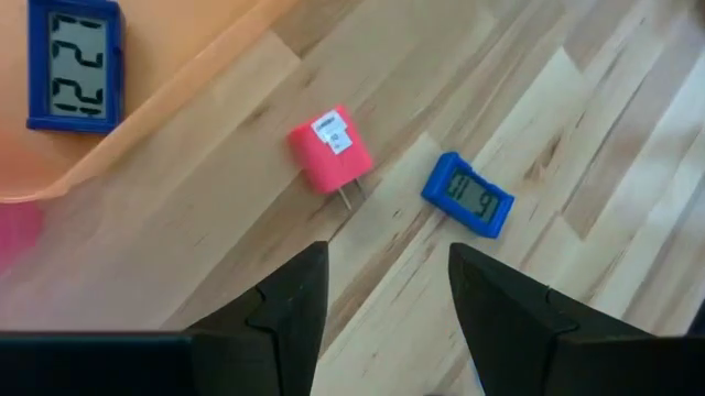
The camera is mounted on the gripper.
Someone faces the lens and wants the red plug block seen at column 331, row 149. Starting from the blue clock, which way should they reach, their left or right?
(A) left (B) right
(B)
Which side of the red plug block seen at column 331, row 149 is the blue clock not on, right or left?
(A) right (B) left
(B)
